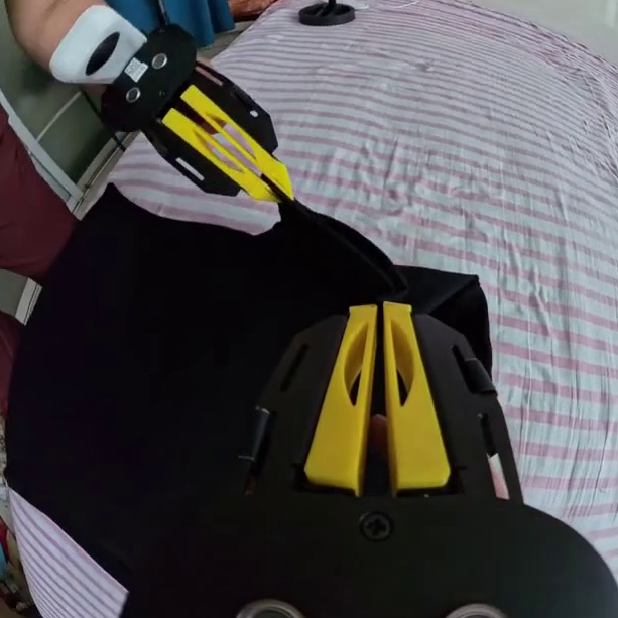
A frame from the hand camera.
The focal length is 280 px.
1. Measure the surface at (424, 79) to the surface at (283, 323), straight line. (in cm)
64.6 centimeters
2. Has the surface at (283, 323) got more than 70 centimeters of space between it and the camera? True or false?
False
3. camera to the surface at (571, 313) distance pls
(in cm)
29.2 centimeters
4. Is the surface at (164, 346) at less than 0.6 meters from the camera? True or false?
True
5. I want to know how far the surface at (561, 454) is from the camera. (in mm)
236 millimeters
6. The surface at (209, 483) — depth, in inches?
12.3 inches
